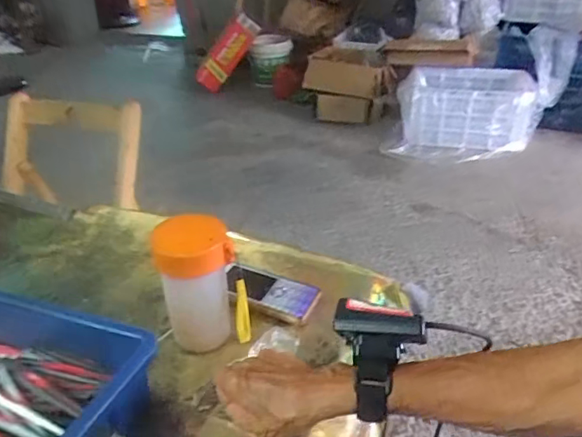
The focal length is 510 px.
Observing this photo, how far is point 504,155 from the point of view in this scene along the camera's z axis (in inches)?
84.39

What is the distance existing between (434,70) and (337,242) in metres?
1.151

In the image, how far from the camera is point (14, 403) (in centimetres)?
40.0

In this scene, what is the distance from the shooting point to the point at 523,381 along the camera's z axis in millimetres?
348

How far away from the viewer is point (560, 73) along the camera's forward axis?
2.114m

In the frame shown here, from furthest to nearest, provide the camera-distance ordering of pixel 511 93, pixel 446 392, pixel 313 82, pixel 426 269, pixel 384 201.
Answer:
pixel 313 82 > pixel 511 93 > pixel 384 201 > pixel 426 269 > pixel 446 392

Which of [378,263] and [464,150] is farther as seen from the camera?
[464,150]

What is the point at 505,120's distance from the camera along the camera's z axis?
2.123 m

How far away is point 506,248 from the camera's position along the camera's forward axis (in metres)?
1.603

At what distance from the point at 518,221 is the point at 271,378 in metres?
1.511

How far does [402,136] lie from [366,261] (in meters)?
0.936

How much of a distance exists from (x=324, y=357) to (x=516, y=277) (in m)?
1.134

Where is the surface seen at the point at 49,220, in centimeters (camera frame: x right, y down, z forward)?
(-34.6, 0.2, 72.6)

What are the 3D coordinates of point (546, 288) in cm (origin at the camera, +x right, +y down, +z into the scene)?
(71.8, 19.7, 142.5)

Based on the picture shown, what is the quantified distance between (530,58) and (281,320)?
205.9 centimetres

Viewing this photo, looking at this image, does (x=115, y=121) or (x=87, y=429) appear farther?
(x=115, y=121)

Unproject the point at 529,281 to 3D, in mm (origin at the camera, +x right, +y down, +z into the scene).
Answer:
(679, 178, 1444)

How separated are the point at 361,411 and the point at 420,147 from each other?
6.713 feet

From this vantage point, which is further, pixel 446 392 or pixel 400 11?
pixel 400 11

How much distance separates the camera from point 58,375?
0.438 m

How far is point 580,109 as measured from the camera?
2.251m

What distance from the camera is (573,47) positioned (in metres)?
2.071

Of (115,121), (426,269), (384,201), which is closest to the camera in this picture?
(115,121)
